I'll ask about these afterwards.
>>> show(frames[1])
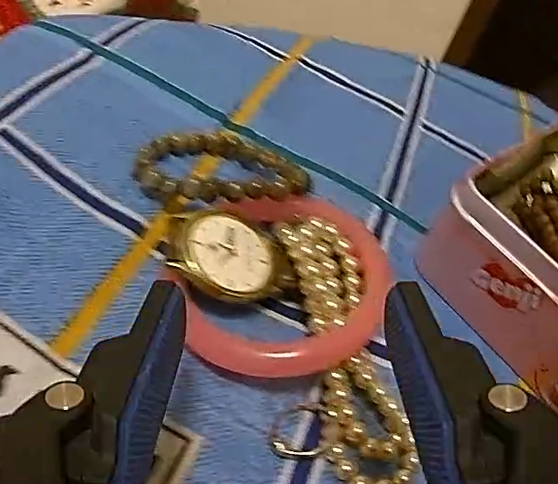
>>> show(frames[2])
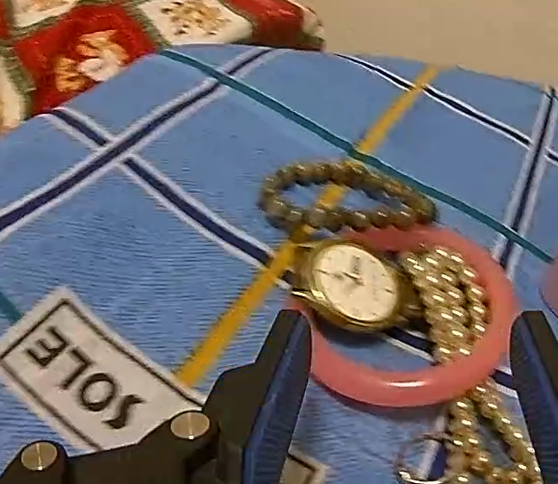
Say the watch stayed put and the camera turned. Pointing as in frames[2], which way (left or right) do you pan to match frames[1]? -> right
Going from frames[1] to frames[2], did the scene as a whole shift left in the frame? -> no
